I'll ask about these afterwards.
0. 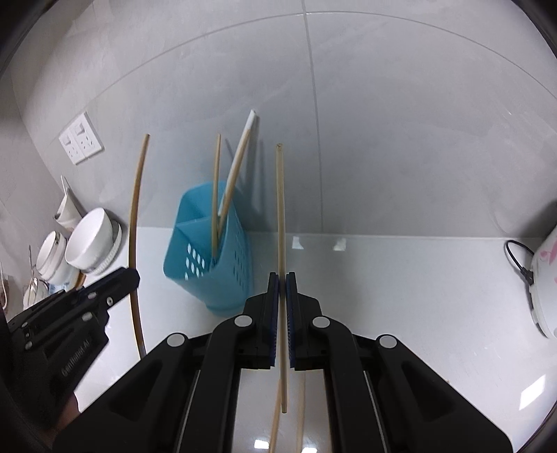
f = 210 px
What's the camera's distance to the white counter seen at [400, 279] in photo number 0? Around 29.5 cm.
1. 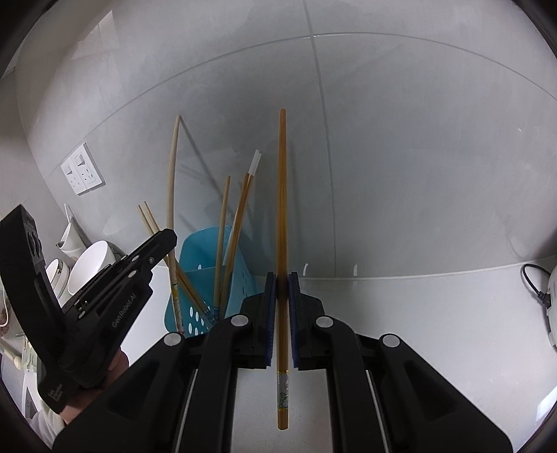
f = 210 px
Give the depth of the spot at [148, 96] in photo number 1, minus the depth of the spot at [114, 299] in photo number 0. 6.7 cm.
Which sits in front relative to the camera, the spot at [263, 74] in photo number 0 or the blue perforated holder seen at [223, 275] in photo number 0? The spot at [263, 74] in photo number 0.
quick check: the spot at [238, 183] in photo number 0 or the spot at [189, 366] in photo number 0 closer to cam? The spot at [189, 366] in photo number 0.
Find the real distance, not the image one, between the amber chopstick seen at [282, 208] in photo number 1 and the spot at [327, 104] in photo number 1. Around 10.7 cm.
